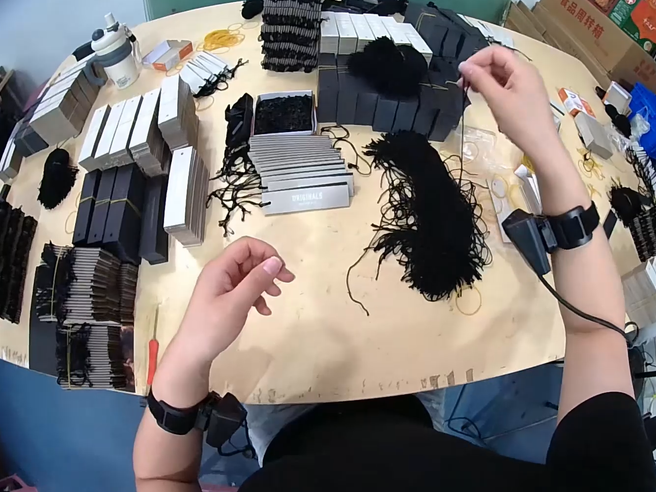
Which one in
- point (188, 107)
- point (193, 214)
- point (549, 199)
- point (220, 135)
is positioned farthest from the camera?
point (220, 135)

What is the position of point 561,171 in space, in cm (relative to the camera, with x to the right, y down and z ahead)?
(19.8, -6.8, 19.7)

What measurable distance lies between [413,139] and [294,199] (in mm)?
238

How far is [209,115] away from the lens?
1.678 feet

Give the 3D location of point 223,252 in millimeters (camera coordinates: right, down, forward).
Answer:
(-92, 5, 255)

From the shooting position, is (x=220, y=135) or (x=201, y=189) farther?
(x=220, y=135)

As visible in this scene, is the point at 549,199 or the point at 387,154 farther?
the point at 387,154

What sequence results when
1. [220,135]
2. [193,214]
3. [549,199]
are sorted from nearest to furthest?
1. [549,199]
2. [193,214]
3. [220,135]

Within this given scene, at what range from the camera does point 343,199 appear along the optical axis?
1.437 feet

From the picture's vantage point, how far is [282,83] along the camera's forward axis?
0.543 meters

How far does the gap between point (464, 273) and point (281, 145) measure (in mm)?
338

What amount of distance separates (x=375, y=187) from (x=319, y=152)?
0.331 feet

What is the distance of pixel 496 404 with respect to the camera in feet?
3.325

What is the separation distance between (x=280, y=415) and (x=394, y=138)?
518mm

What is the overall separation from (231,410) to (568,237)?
36.0 cm

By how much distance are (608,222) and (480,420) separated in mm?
968

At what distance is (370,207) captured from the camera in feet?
1.448

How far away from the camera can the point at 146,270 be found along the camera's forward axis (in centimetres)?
39.7

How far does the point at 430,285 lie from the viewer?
1.309ft

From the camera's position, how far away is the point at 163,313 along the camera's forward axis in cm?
37.3

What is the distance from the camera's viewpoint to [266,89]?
1.767 ft

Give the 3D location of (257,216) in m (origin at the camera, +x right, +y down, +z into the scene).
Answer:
(-0.103, -0.044, 0.431)
